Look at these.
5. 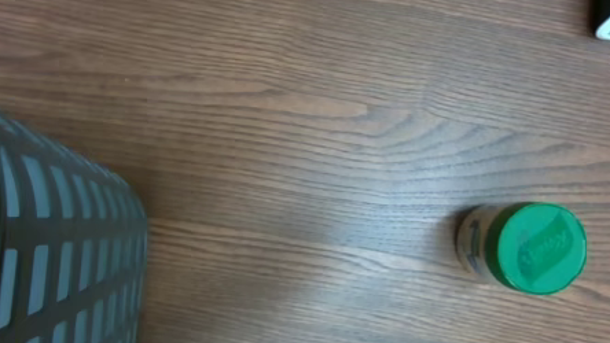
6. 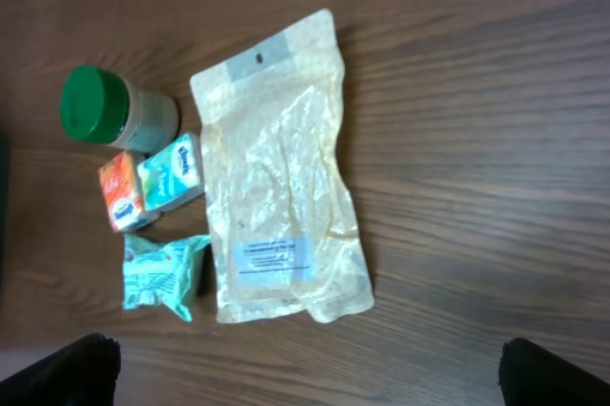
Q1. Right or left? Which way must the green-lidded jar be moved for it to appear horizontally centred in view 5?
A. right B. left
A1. B

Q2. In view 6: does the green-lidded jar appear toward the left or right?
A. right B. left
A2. B

